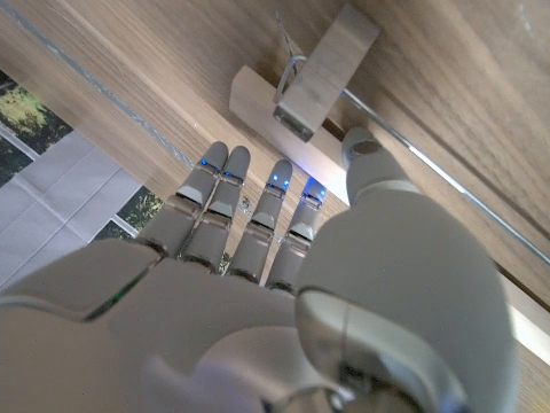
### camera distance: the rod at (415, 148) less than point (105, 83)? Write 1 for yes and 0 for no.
1

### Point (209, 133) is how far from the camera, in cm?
Somewhere near 22.7 cm.

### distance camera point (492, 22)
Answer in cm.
8.4 cm, roughly.

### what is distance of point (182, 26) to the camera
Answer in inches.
Roughly 6.1 in from the viewpoint.

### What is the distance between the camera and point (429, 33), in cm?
9.5 cm or so.

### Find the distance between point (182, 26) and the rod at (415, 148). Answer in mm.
I'd say 146 mm.

